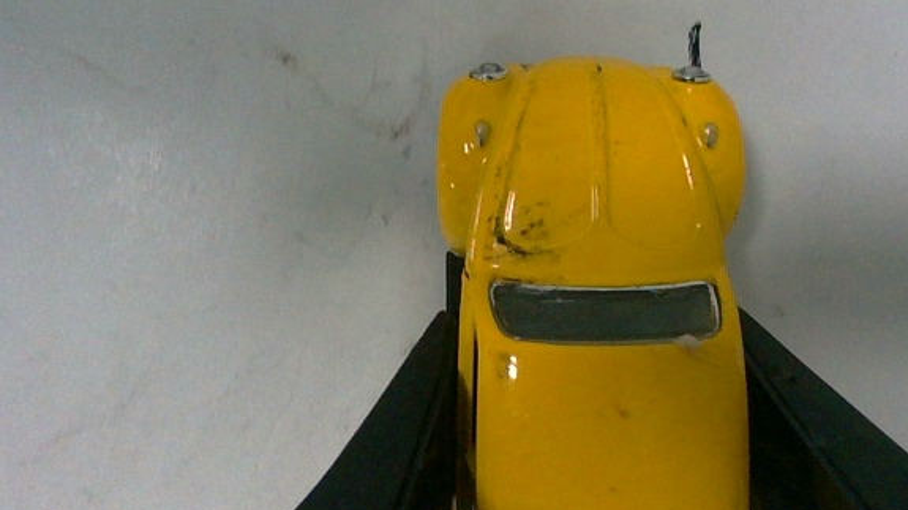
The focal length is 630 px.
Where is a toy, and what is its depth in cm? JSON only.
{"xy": [597, 319], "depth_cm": 7.9}
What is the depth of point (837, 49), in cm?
11.9
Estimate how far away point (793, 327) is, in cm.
11.6
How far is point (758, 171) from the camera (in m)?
0.12
